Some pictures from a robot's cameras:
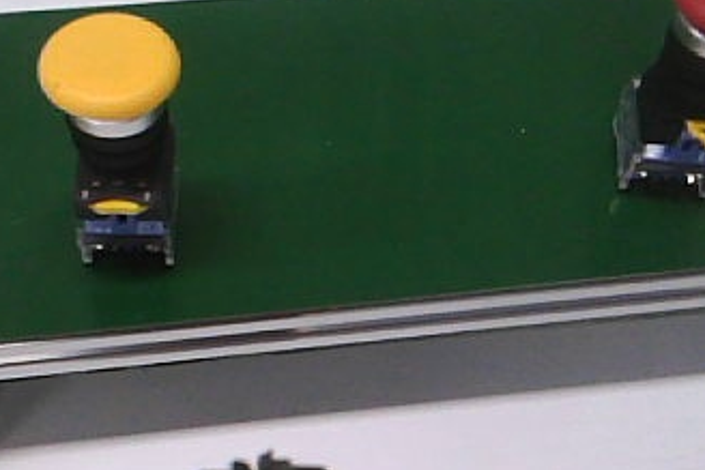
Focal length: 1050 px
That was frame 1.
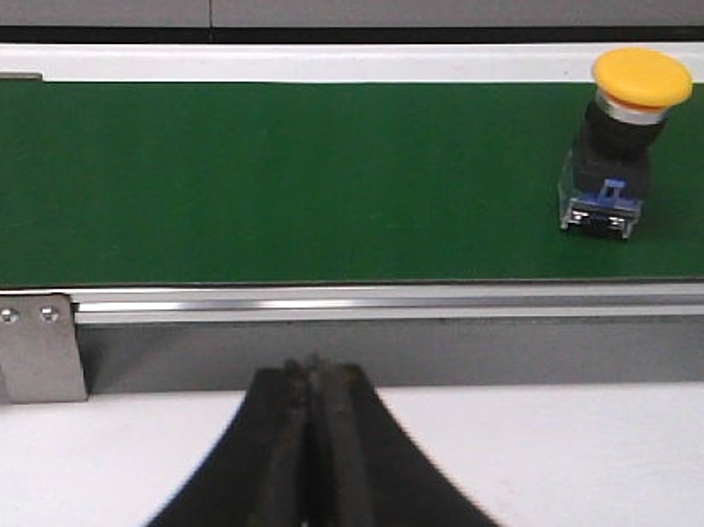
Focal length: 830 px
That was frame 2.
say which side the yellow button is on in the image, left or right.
right

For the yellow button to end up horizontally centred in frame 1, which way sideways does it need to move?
right

